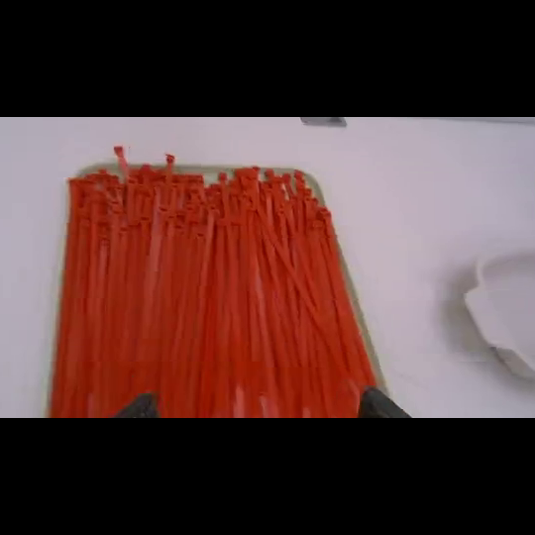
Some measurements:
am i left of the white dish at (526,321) yes
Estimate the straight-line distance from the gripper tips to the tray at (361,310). 11.2 inches
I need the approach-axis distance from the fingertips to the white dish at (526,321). 10.5 inches
